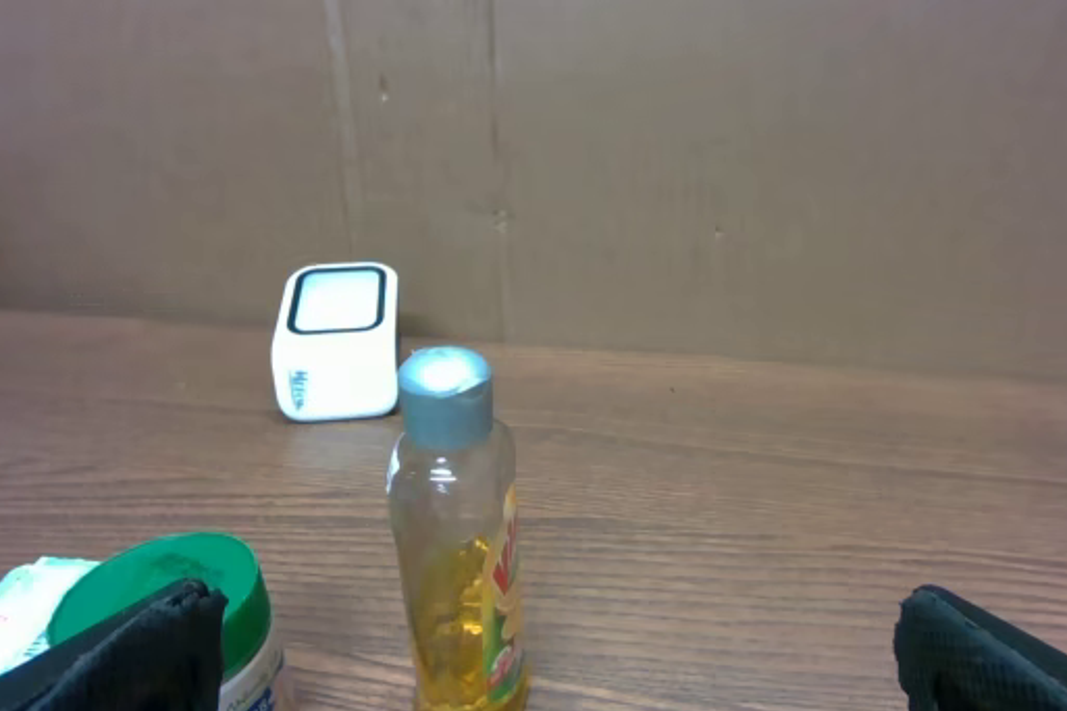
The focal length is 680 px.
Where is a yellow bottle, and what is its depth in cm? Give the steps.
Pixel: (450, 466)
Edge pixels: (397, 551), (516, 544)
Apparent size = √((516 - 397)² + (551 - 544)²) = 119 px
Real size ≈ 4.2 cm
Depth = focal length × real size / apparent size = 680 × 4.2 / 119 = 24.0 cm
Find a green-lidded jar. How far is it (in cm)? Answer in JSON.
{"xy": [211, 558], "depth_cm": 25.3}
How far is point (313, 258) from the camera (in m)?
0.66
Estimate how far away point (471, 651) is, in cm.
24.9
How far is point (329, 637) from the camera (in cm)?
32.6
